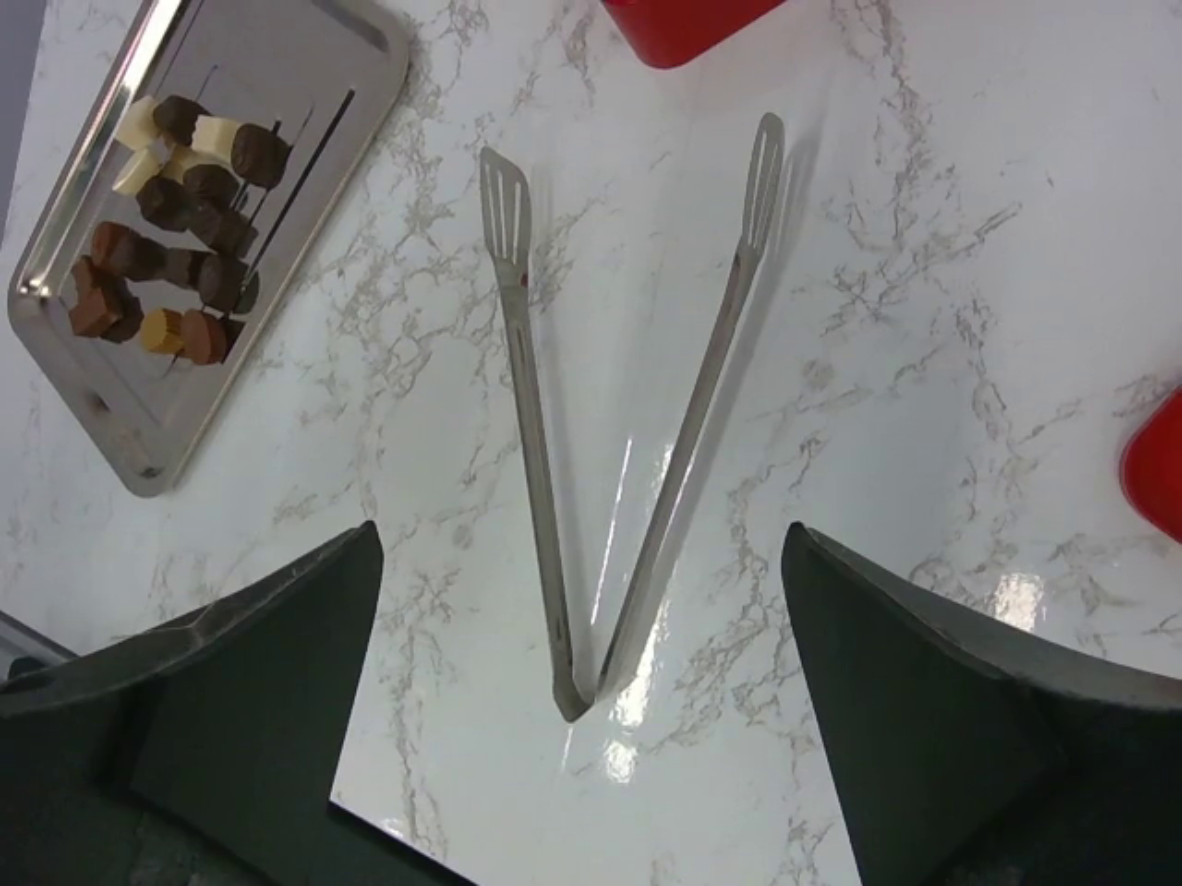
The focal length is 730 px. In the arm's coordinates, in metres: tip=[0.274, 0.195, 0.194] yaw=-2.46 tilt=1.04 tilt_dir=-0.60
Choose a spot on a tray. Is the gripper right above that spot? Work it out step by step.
Tray: at (314, 69)
Spot straight below the gripper: (766, 533)
Offset right in the image ≈ -0.269 m
Offset up in the image ≈ 0.288 m
Image right, in the arm's axes = (cos(yaw), sin(yaw)) = (cos(-2.46), sin(-2.46)) = (-0.777, -0.630)
Image up, in the arm's axes = (-sin(yaw), cos(yaw)) = (0.630, -0.777)
Move = offset right × image right + offset up × image up = -0.269 × (-0.777, -0.630) + 0.288 × (0.630, -0.777) = (0.390, -0.054) m
New position = tip + move = (0.274, 0.195) + (0.390, -0.054) = (0.664, 0.141) m
Distance to move = √(0.390² + (-0.054)²) = 0.394 m
Lined up (within 0.02 m)? 0.394 ≥ 0.02, so no
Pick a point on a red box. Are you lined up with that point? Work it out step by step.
Red box: at (671, 32)
Spot straight below the gripper: (766, 533)
Offset right in the image ≈ -0.031 m
Offset up in the image ≈ 0.227 m
Image right, in the arm's axes = (cos(yaw), sin(yaw)) = (cos(-2.46), sin(-2.46)) = (-0.777, -0.630)
Image up, in the arm's axes = (-sin(yaw), cos(yaw)) = (0.630, -0.777)
Move = offset right × image right + offset up × image up = -0.031 × (-0.777, -0.630) + 0.227 × (0.630, -0.777) = (0.167, -0.157) m
New position = tip + move = (0.274, 0.195) + (0.167, -0.157) = (0.441, 0.038) m
Distance to move = √(0.167² + (-0.157)²) = 0.229 m
Lined up (within 0.02 m)? 0.229 ≥ 0.02, so no
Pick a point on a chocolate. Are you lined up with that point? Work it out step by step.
Chocolate: at (261, 152)
Spot straight below the gripper: (766, 533)
Offset right in the image ≈ -0.306 m
Offset up in the image ≈ 0.239 m
Image right, in the arm's axes = (cos(yaw), sin(yaw)) = (cos(-2.46), sin(-2.46)) = (-0.777, -0.630)
Image up, in the arm's axes = (-sin(yaw), cos(yaw)) = (0.630, -0.777)
Move = offset right × image right + offset up × image up = -0.306 × (-0.777, -0.630) + 0.239 × (0.630, -0.777) = (0.388, 0.007) m
New position = tip + move = (0.274, 0.195) + (0.388, 0.007) = (0.662, 0.202) m
Distance to move = √(0.388² + 0.007²) = 0.388 m
Lined up (within 0.02 m)? 0.388 ≥ 0.02, so no
